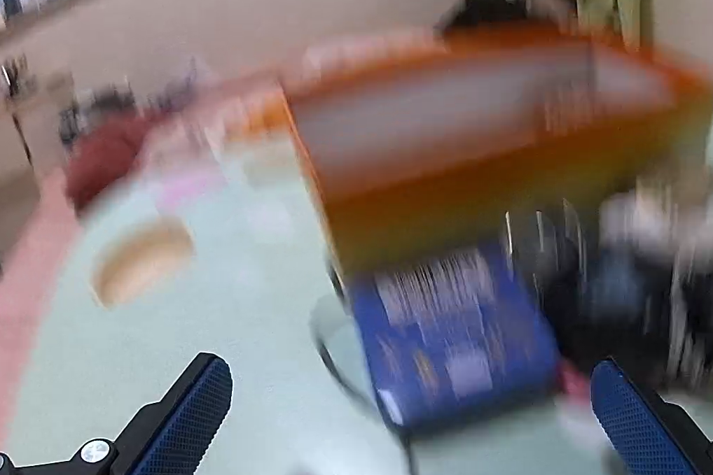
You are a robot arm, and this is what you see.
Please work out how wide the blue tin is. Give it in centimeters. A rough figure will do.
6cm

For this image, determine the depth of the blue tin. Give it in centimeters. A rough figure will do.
14cm

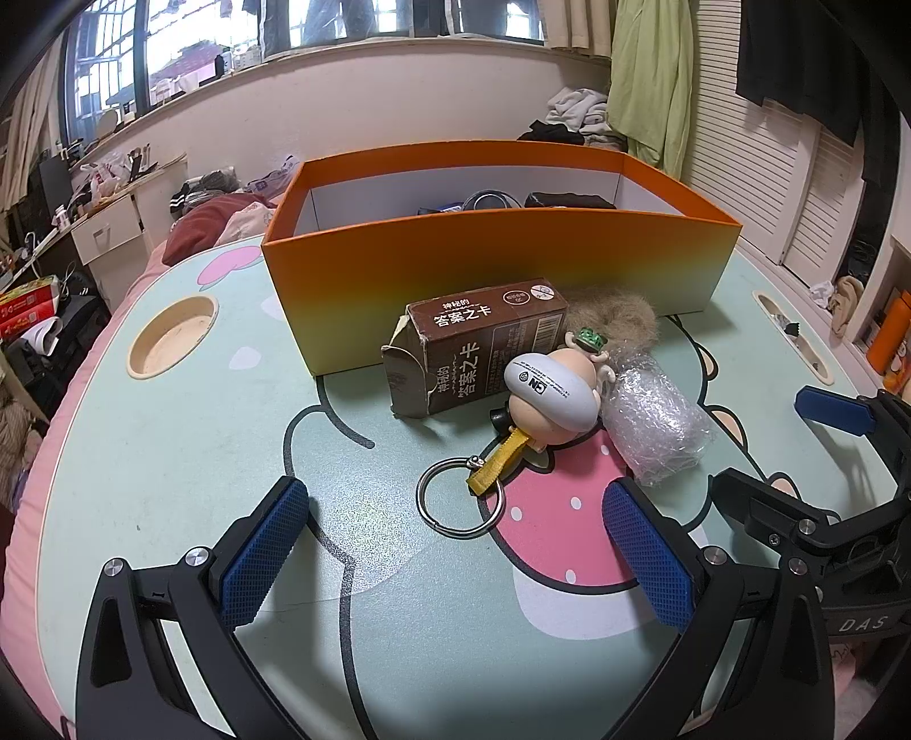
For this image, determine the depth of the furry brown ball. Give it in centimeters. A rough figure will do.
13cm

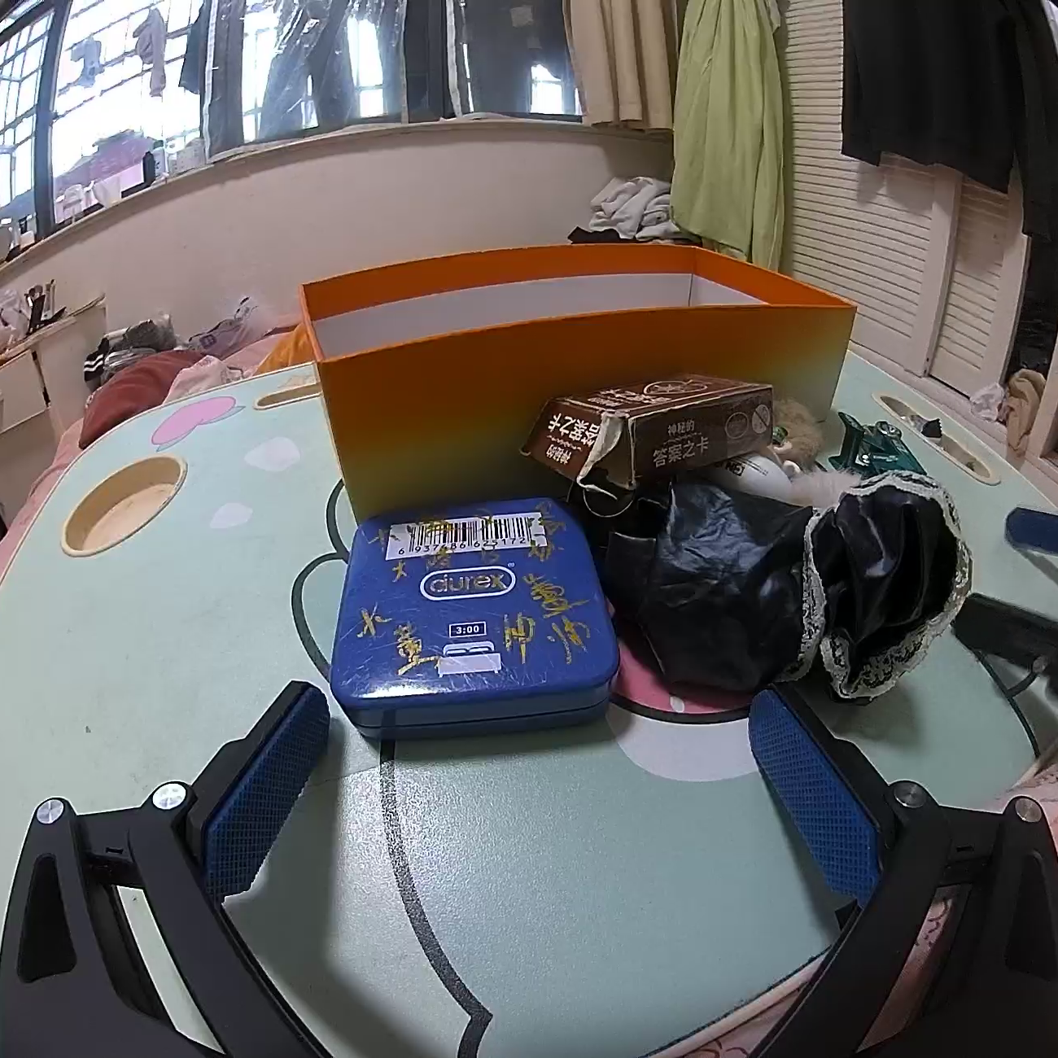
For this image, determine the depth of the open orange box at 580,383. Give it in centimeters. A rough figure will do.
14cm

